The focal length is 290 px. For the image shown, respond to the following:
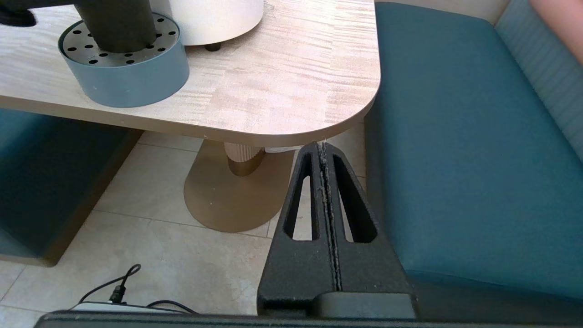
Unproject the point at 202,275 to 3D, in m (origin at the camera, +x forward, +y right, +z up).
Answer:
(0.865, -0.266, -0.326)

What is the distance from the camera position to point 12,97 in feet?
1.045

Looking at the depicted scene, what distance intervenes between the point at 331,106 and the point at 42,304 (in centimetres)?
99.4

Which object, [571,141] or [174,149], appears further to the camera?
[174,149]

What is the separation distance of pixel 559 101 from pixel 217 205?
3.517 ft

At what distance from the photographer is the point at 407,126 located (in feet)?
2.346

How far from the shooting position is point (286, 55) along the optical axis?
386 mm

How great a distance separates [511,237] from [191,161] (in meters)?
0.999

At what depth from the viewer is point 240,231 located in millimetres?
962

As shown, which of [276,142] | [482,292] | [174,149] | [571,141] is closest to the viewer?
[276,142]

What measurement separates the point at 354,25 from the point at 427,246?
0.400m

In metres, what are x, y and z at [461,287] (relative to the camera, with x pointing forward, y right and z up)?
(0.537, 0.316, -0.227)

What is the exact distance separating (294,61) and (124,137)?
3.058ft

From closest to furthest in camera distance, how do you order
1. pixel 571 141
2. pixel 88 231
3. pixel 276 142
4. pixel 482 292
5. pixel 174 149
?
pixel 276 142 < pixel 482 292 < pixel 571 141 < pixel 88 231 < pixel 174 149

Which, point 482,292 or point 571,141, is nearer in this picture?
point 482,292

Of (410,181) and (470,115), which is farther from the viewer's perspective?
(470,115)

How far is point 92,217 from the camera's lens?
38.10 inches

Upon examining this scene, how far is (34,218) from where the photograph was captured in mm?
738

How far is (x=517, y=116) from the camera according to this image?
752 mm

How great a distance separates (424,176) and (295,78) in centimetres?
40.6

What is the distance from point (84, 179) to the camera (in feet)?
2.947

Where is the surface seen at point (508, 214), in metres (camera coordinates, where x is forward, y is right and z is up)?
(0.570, 0.431, -0.097)

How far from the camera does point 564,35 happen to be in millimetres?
787
